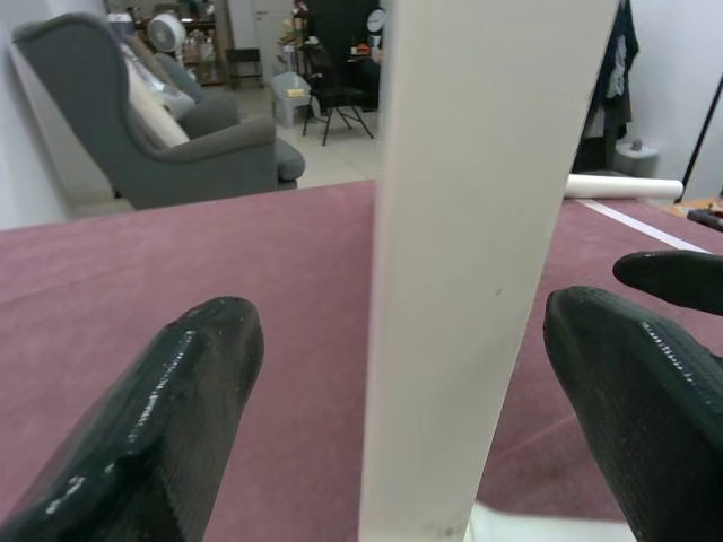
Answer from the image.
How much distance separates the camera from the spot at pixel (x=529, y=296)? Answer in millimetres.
Its depth is about 99 millimeters.

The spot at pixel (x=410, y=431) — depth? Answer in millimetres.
It's roughly 116 millimeters from the lens.

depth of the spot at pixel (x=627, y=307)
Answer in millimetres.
It's 81 millimeters away.

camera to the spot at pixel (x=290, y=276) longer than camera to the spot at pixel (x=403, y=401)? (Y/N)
Y

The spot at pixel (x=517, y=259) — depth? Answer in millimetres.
About 94 millimeters from the camera.

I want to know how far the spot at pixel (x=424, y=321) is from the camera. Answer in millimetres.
I'd say 99 millimeters.

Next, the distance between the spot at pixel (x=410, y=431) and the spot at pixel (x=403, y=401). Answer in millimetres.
They're about 12 millimeters apart.

